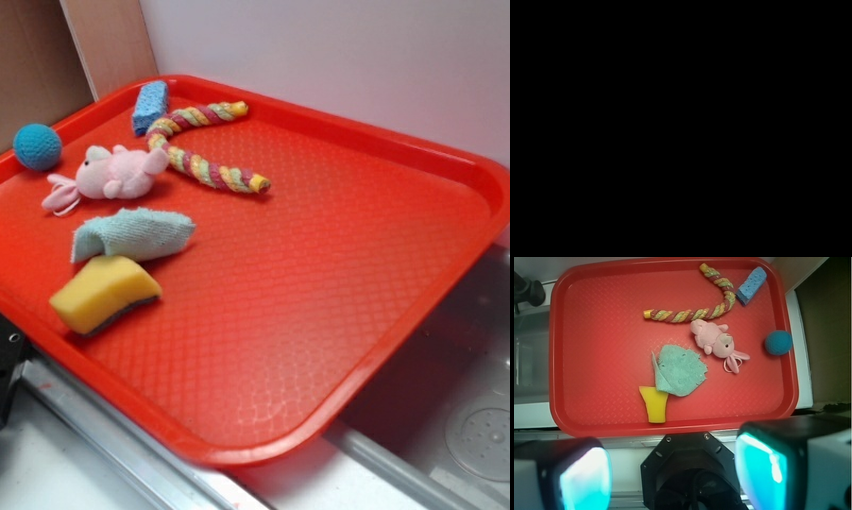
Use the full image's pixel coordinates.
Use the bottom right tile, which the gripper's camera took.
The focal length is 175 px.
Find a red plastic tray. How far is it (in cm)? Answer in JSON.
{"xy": [594, 336], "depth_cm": 28.9}
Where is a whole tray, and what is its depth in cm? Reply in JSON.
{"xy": [594, 362], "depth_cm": 28.6}
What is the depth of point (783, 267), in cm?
28.0
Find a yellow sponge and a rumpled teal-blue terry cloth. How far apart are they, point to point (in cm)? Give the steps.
Yellow sponge: pixel (656, 405), depth: about 25.9 cm
Rumpled teal-blue terry cloth: pixel (678, 369), depth: about 27.4 cm
Difference across the image: about 6.4 cm
Depth difference = 27.4 - 25.9 = 1.5 cm
Straight-line distance = sqrt(difference across the image^2 + depth difference^2) = sqrt(6.4^2 + 1.5^2) = 6.6 cm
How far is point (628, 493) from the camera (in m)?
0.273
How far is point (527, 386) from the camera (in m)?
0.282
